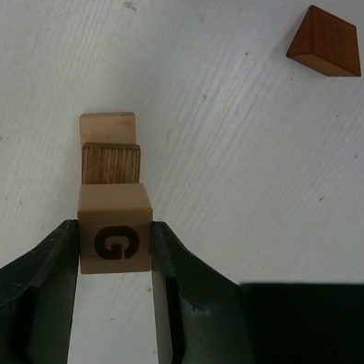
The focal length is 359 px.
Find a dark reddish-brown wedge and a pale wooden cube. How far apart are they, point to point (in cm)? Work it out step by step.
Dark reddish-brown wedge: at (323, 43), depth ≈ 18.4 cm
Pale wooden cube: at (116, 251), depth ≈ 15.1 cm
Gap in the image plane ≈ 14.8 cm
Depth gap = 18.4 - 15.1 = 3.3 cm
Distance = sqrt(gap in the image plane^2 + depth gap^2) = sqrt(14.8^2 + 3.3^2) = 15.2 cm
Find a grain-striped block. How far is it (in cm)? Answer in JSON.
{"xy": [112, 162], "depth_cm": 17.6}
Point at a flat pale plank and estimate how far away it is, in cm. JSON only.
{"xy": [108, 127], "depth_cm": 18.2}
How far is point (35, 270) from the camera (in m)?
0.09
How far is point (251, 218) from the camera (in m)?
0.23
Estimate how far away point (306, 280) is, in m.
0.25
